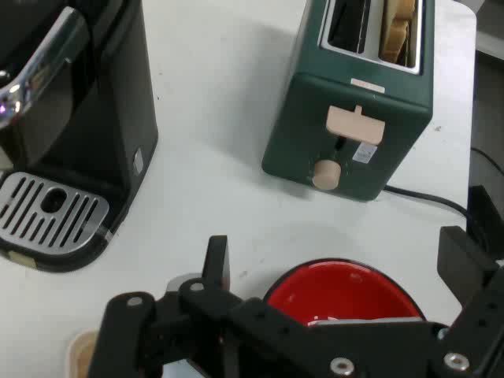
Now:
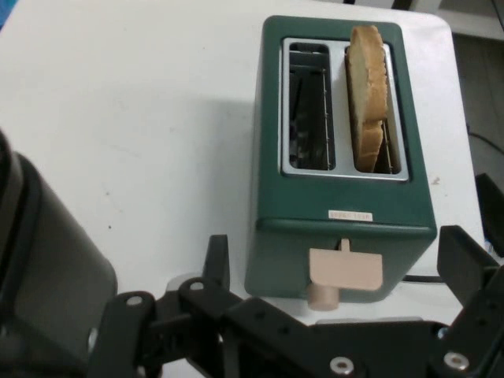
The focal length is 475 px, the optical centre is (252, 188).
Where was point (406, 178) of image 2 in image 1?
[418, 71]
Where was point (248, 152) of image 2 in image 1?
[283, 70]
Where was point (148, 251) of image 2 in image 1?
[186, 123]
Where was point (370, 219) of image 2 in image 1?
[382, 91]
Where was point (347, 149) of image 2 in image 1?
[375, 43]
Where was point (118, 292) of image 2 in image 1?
[156, 145]
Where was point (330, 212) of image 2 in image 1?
[352, 79]
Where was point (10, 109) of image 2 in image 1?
out of view
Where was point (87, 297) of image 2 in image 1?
[142, 120]
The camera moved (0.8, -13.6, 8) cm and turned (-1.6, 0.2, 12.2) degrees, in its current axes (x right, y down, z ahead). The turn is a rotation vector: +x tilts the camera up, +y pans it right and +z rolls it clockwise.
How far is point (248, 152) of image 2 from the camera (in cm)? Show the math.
In image 1: (283, 70)
Lens distortion: small
With the camera's turn undone = (283, 70) rotated by (1.6, -0.2, -12.2) degrees = (254, 52)
Shift in y = 52 - 152 = -100 px
Pixels from centre = 52 - 188 = -136 px
Depth = (focal length * move down - pixels from centre * move ahead) / shift = (475 * (-13.6) - (-136) * 8) / (-100) = (-6460 - (-1088)) / (-100) = -5372 / (-100) = 53.7 cm
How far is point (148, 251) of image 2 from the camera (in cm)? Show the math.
In image 1: (186, 123)
Lens distortion: small
With the camera's turn undone = (186, 123) rotated by (1.6, -0.2, -12.2) degrees = (170, 125)
Shift in y = 125 - 251 = -126 px
Pixels from centre = 125 - 188 = -63 px
Depth = (focal length * move down - pixels from centre * move ahead) / shift = (475 * (-13.6) - (-63) * 8) / (-126) = (-6460 - (-504)) / (-126) = -5956 / (-126) = 47.3 cm
